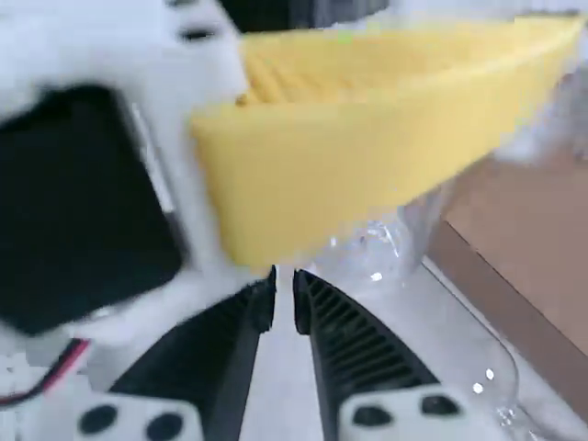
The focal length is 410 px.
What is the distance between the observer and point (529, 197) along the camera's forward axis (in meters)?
0.276

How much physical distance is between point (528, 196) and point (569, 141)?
0.043 meters

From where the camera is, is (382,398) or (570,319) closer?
(382,398)

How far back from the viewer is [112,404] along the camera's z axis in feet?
0.259

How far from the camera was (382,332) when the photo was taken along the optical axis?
99 mm

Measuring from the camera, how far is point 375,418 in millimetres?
72

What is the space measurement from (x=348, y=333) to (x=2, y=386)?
0.236 metres

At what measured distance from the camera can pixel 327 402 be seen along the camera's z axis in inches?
3.08

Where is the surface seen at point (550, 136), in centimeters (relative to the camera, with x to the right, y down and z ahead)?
(16.8, -5.7, 28.2)

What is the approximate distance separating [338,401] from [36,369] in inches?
9.16

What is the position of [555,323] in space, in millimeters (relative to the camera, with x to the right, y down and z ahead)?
(147, 60, 243)

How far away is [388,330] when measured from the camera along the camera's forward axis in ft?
0.328

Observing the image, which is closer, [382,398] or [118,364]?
[382,398]

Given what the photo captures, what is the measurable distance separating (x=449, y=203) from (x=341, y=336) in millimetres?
213

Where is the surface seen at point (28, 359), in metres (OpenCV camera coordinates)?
(-0.159, 0.080, 0.240)

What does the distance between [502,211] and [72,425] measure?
272mm

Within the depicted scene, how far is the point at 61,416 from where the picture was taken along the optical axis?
74 mm

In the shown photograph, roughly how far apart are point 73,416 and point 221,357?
0.106ft

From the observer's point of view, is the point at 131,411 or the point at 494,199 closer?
the point at 131,411

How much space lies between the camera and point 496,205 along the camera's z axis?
11.00 inches

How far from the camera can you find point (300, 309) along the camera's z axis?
11.9 centimetres
